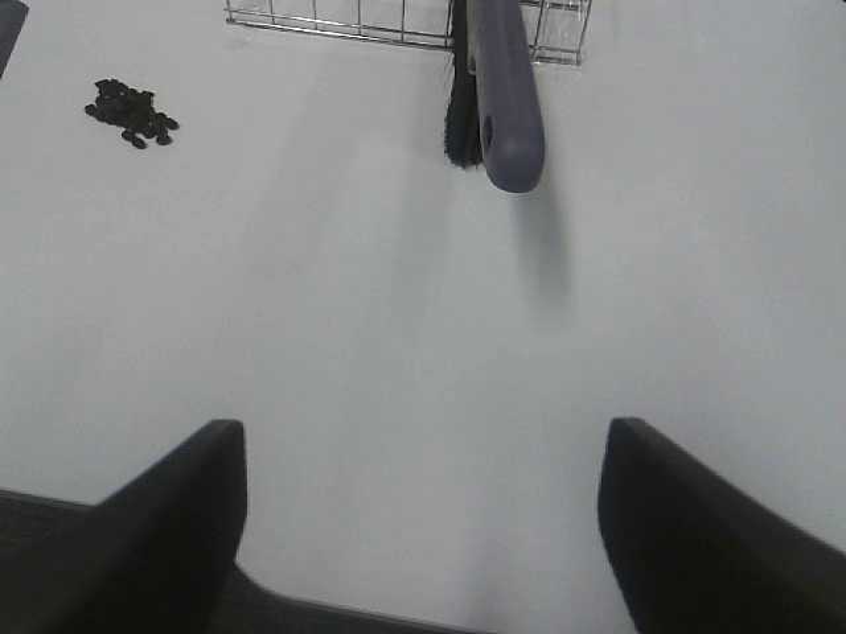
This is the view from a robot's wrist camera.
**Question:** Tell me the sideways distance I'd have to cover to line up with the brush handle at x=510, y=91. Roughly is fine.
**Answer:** 5 centimeters right or so.

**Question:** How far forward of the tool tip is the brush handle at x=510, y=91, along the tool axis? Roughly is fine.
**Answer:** Estimated 22 centimeters.

